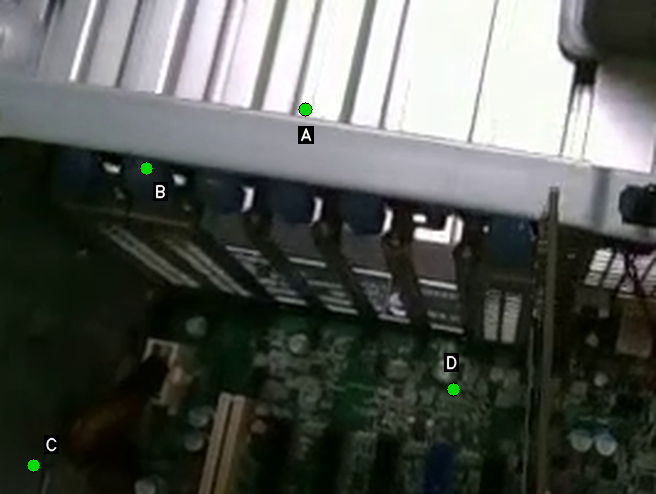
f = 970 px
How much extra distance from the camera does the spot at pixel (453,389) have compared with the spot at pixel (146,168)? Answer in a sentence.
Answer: Measured from the camera, the spot at pixel (453,389) sits behind the spot at pixel (146,168) by 9.2cm.
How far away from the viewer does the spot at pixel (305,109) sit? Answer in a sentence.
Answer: The camera sees the spot at pixel (305,109) at a depth of 42.2cm.
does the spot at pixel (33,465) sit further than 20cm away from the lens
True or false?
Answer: true
